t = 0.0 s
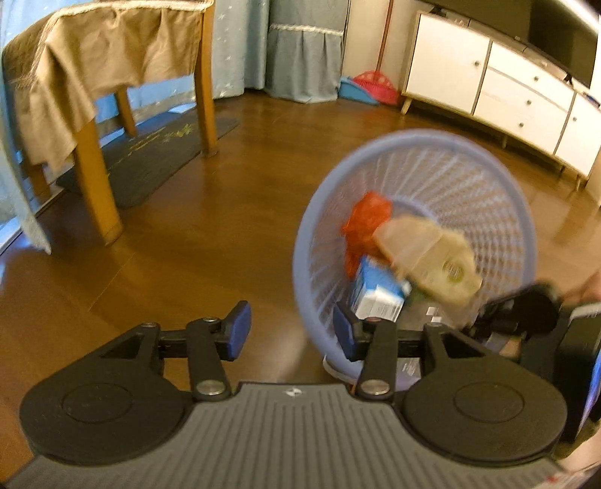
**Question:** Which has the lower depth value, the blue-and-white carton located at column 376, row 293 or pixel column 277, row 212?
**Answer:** blue-and-white carton located at column 376, row 293

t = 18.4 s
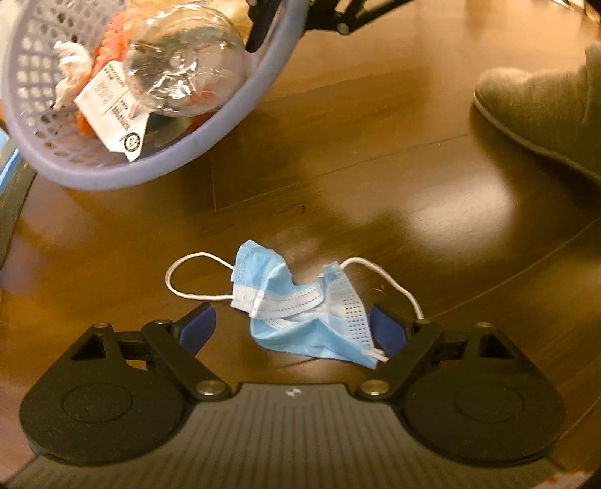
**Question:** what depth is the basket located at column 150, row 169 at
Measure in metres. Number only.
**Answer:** 0.154

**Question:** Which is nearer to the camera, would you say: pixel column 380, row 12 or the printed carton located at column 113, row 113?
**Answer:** pixel column 380, row 12

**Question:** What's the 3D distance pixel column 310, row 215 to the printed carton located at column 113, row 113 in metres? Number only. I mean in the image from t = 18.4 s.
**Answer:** 0.171

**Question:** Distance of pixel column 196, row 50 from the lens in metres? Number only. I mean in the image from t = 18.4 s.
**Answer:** 0.112

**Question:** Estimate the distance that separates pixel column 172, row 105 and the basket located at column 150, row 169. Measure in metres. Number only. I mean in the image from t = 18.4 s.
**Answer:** 0.048

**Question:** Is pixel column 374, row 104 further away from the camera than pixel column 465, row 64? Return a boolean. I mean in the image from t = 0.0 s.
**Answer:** True

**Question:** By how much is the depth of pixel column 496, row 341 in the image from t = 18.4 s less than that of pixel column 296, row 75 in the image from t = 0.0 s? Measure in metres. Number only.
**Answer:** 1.058

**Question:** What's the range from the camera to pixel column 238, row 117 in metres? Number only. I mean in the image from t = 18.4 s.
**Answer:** 0.156

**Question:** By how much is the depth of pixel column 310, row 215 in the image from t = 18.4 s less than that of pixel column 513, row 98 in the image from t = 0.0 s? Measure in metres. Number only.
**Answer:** 0.738

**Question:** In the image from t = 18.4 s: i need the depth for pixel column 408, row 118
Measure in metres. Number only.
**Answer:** 0.261

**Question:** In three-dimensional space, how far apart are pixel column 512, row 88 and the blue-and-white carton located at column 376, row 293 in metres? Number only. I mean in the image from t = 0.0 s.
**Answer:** 1.479

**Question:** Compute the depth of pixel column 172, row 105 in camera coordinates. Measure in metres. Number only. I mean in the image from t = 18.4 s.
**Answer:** 0.123

